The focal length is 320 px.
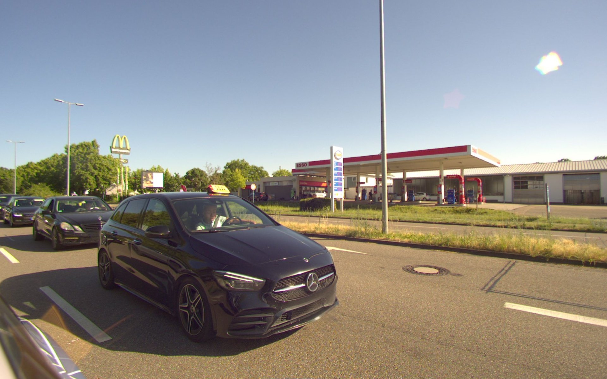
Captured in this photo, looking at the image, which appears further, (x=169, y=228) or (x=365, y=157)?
(x=365, y=157)

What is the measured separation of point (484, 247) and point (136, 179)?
3228 inches

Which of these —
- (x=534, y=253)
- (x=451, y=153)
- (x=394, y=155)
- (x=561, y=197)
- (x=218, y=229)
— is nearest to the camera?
(x=218, y=229)

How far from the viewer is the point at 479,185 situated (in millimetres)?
41058

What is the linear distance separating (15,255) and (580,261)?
1299cm

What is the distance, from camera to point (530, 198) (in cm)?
4673

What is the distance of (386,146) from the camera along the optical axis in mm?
9861

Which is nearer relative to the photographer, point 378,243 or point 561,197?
point 378,243

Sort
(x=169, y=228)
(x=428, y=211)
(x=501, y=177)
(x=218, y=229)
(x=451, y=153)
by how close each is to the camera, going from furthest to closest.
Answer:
(x=501, y=177)
(x=451, y=153)
(x=428, y=211)
(x=218, y=229)
(x=169, y=228)

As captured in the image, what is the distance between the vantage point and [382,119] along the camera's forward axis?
9871 millimetres

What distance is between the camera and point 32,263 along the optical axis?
7.11m

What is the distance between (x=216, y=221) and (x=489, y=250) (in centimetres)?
632

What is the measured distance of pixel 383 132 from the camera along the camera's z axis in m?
9.85

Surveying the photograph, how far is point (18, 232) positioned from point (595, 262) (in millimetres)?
19249

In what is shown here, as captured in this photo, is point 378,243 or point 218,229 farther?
point 378,243

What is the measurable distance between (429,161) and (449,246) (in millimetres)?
30976

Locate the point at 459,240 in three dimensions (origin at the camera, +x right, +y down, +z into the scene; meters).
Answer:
(4.18, 1.33, 8.19)

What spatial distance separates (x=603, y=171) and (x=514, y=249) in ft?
160

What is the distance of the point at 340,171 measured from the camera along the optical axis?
3221cm

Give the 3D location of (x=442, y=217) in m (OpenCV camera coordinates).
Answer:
(10.92, 2.16, 24.00)

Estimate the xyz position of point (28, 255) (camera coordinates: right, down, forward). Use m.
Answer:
(-6.99, 1.68, 8.15)

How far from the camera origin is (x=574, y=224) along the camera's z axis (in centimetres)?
1667

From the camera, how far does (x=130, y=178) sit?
7650cm
